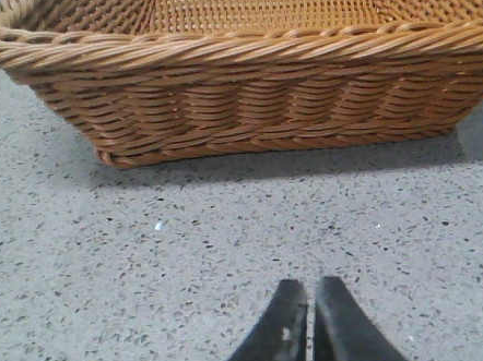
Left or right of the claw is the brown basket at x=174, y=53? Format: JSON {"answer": "left"}
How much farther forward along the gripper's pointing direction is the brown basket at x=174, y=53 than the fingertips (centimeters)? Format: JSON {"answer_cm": 9.6}
